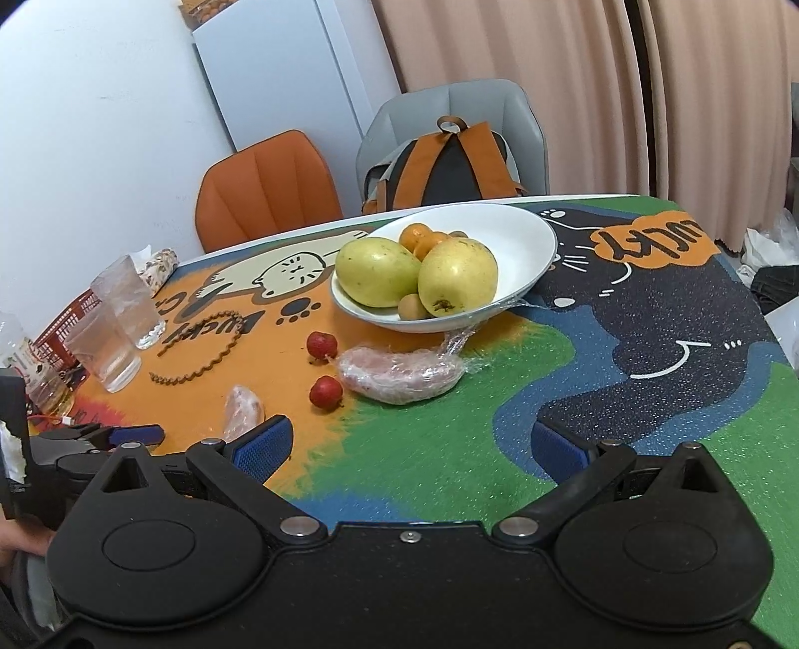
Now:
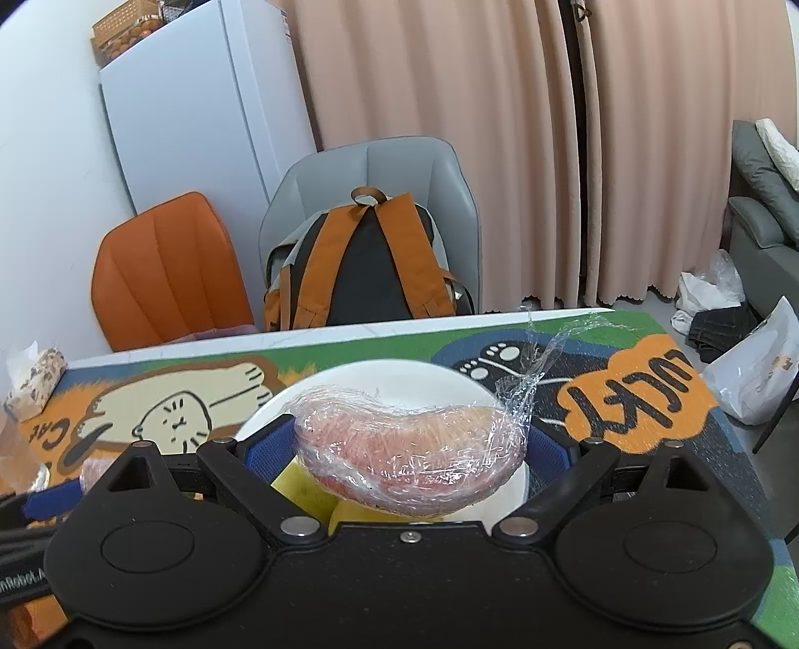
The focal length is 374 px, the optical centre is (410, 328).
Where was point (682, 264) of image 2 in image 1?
[748, 220]
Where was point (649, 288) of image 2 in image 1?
[717, 242]
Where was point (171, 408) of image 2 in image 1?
[289, 263]
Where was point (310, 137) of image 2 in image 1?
[395, 82]
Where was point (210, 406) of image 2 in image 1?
[324, 255]
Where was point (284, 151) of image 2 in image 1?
[374, 95]
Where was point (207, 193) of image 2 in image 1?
[306, 131]
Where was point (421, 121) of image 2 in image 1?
[497, 71]
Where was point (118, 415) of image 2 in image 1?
[237, 277]
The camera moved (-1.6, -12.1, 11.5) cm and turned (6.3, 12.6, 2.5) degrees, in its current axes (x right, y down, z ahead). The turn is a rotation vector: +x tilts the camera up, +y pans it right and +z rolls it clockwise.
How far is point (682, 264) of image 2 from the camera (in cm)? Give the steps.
In image 1: (748, 220)
Lens distortion: too large to triangulate
Estimated depth: about 144.4 cm
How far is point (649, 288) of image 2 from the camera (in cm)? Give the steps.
In image 1: (717, 242)
Lens distortion: too large to triangulate
Estimated depth: about 162.1 cm
